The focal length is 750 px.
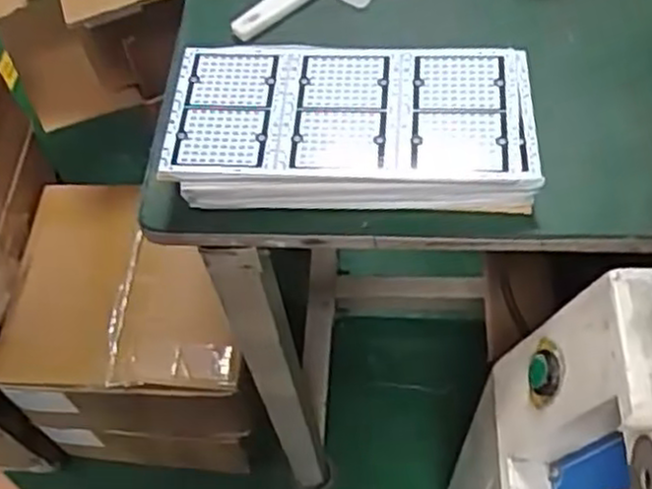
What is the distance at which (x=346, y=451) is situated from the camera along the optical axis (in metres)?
1.191

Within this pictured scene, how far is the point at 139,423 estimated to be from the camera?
0.993m

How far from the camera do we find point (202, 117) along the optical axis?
548 mm

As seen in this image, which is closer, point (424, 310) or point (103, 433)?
point (103, 433)

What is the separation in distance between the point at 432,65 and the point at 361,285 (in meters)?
0.702

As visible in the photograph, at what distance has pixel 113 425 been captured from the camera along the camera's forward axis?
1.008m

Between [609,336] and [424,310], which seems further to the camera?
[424,310]

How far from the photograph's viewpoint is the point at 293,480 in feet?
3.722

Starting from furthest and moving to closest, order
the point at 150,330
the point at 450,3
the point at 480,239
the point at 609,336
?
the point at 150,330, the point at 450,3, the point at 480,239, the point at 609,336

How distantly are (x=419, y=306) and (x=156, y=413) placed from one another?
1.556 ft

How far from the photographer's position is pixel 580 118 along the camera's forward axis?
22.75 inches

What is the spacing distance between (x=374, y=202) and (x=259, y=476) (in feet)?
2.437

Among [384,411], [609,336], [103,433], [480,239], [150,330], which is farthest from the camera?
[384,411]

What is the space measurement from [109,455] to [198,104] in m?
0.771

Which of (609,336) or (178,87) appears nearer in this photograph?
(609,336)

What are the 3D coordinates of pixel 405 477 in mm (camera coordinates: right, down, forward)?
(124, 363, 1151)

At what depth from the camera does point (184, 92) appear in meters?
0.565

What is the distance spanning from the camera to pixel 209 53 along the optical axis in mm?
584

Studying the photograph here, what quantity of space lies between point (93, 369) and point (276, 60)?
20.42 inches

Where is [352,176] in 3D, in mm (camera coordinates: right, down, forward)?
(18, -45, 510)

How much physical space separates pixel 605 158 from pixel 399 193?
0.555 feet

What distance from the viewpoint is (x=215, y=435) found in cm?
102.8

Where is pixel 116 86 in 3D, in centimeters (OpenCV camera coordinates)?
(-32.9, -24.7, 119.1)
